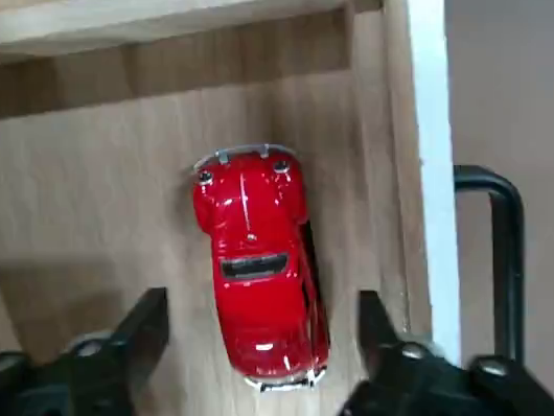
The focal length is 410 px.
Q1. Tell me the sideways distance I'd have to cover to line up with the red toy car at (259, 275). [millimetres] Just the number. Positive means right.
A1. -2

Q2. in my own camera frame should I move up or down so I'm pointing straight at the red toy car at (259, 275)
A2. up

